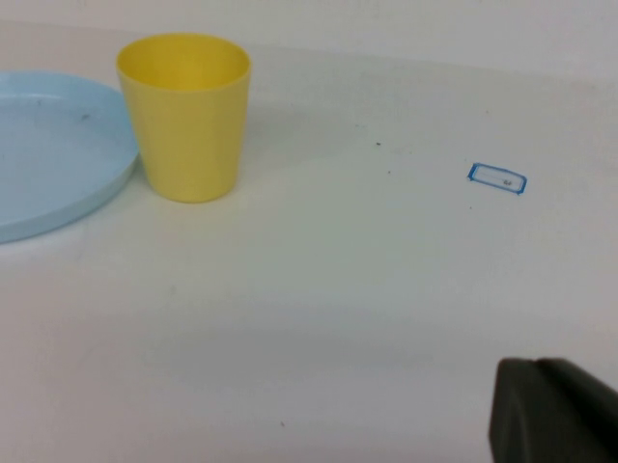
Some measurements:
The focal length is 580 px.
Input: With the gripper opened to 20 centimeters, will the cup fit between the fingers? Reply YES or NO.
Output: YES
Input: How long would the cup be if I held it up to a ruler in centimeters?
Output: 10.8 centimeters
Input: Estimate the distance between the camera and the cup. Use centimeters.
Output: 32.6 centimeters
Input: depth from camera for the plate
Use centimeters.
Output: 40.3 centimeters
